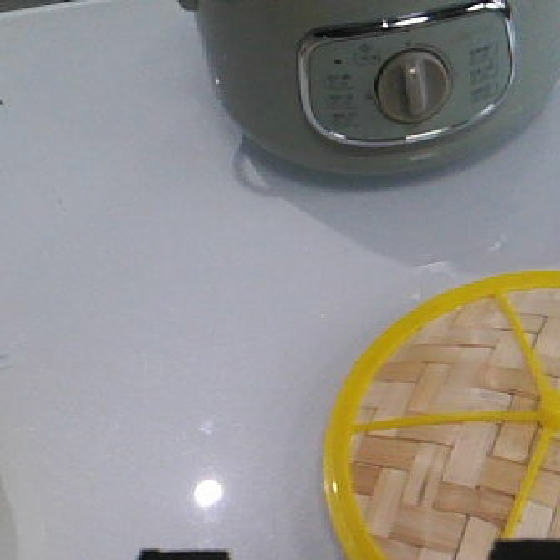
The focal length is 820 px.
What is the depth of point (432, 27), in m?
0.43
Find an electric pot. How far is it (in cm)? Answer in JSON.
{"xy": [338, 84], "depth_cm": 45.8}
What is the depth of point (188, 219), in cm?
54.7
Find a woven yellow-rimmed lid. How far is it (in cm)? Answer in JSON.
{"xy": [535, 405], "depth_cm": 38.2}
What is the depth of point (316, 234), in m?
0.52
